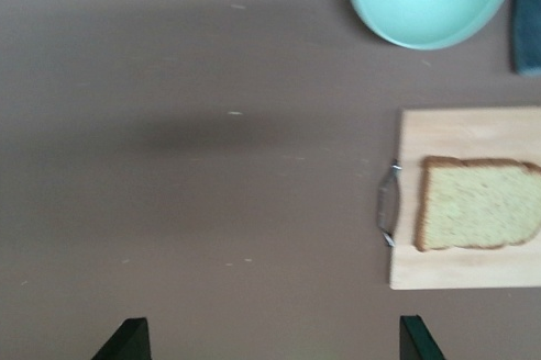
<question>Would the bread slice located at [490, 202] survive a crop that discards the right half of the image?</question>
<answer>no</answer>
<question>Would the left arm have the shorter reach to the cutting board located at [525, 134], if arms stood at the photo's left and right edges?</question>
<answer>no</answer>
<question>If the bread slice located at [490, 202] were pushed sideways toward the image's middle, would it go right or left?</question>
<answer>left</answer>
